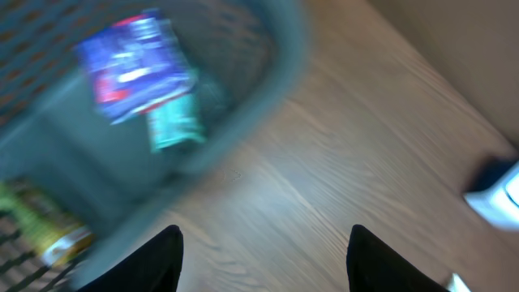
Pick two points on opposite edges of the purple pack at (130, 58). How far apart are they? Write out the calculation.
Actual size ≈ 12.8 cm
Opposite edges: (114, 24), (153, 108)
Size in the image = √((153 - 114)² + (108 - 24)²) = 93 px
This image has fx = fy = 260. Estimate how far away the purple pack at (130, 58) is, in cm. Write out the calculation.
Distance from the camera = focal length × actual size / size in the image = 260 × 12.8 / 93 = 35.8 cm
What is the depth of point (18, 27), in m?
0.297
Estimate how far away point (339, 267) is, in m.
0.471
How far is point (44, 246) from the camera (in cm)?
33.4
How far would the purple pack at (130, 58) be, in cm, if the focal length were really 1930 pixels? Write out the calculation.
Distance from the camera = focal length × actual size / size in the image = 1930 × 12.8 / 93 = 265.6 cm
